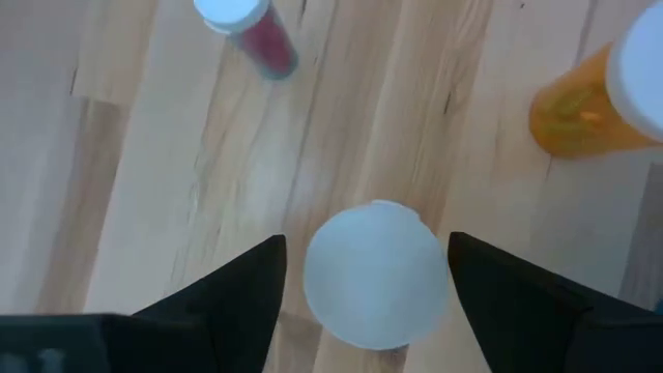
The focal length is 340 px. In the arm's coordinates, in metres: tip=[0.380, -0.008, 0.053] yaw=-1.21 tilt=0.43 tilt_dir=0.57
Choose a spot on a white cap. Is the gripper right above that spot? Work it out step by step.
White cap: pixel (634, 79)
Where the gripper would land: (365, 248)
Gap right in the image ≈ 0.079 m
Gap up in the image ≈ 0.049 m
Image right, in the arm's axes = (cos(yaw), sin(yaw)) = (cos(-1.21), sin(-1.21)) = (0.353, -0.936)
Image up, in the arm's axes = (-sin(yaw), cos(yaw)) = (0.936, 0.353)
Move = gap right × image right + gap up × image up = 0.079 × (0.353, -0.936) + 0.049 × (0.936, 0.353) = (0.074, -0.057) m
New position = tip + move = (0.380, -0.008) + (0.074, -0.057) = (0.454, -0.065) m
Distance to move = √(0.074² + (-0.057)²) = 0.093 m
Lined up (within 0.02 m)? 0.093 ≥ 0.02, so no
